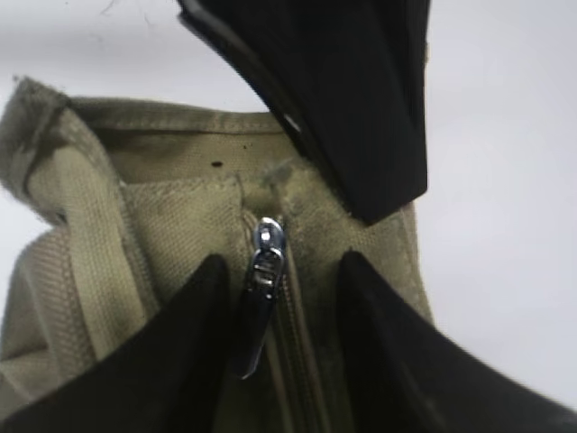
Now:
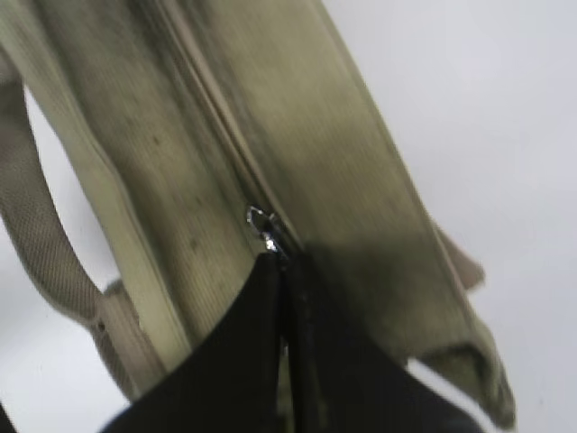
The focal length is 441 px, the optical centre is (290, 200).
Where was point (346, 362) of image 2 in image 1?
on the gripper
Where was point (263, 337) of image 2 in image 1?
on the gripper
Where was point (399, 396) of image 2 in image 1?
on the gripper
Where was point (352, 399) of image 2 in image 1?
on the gripper
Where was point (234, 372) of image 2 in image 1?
on the gripper
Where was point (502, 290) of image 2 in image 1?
out of view
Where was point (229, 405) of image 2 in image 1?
on the gripper
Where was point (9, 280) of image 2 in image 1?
out of view
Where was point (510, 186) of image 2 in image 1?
out of view
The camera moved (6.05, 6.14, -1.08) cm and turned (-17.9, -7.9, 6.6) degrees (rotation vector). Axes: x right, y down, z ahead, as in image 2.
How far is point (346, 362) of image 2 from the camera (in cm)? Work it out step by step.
Same point in image 1: it moves with the camera, so can't triangulate
Depth ≈ 7.2 cm
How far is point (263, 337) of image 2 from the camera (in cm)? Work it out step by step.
Same point in image 1: it moves with the camera, so can't triangulate
Depth ≈ 8.1 cm
